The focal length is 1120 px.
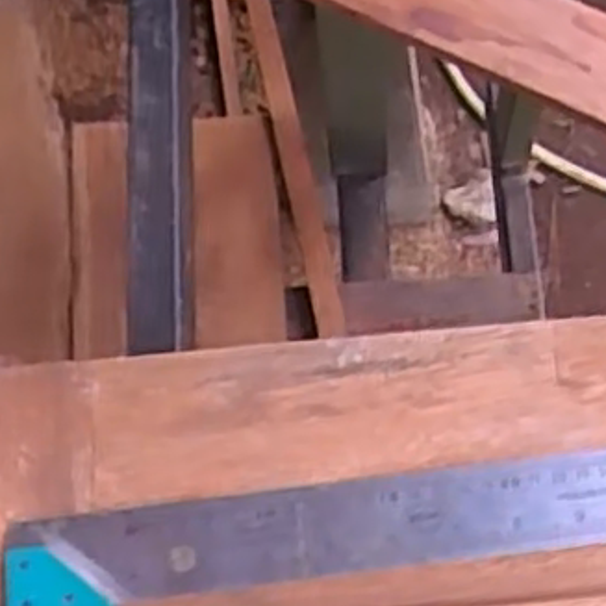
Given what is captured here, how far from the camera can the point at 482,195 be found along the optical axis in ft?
5.868

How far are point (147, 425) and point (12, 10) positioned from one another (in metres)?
0.782

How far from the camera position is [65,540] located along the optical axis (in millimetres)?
451

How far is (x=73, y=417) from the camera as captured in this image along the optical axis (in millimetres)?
475

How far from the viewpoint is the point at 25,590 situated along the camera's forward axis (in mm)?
441

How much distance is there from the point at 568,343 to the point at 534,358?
16 millimetres

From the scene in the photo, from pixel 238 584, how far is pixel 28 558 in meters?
0.081

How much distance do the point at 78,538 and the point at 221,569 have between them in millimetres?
59

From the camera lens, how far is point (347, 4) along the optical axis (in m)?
0.650

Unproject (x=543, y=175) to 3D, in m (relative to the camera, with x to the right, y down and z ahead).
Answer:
(0.394, -0.209, 1.806)

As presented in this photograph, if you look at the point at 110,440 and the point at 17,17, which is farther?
the point at 17,17

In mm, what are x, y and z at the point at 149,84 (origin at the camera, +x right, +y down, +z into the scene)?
(-87, -125, 654)

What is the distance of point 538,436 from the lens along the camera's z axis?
1.485ft

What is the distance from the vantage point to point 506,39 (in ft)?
2.047

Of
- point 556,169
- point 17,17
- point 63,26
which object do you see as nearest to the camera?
point 17,17

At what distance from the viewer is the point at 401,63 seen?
146.6 centimetres

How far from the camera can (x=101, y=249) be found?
1.052 metres

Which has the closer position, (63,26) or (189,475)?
(189,475)

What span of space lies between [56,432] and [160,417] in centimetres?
4.3

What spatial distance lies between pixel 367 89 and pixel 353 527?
110.2 centimetres

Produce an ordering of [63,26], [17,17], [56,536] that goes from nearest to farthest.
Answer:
1. [56,536]
2. [17,17]
3. [63,26]

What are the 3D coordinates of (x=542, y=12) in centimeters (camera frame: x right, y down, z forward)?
(13.5, -16.4, 62.3)

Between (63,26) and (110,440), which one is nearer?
(110,440)
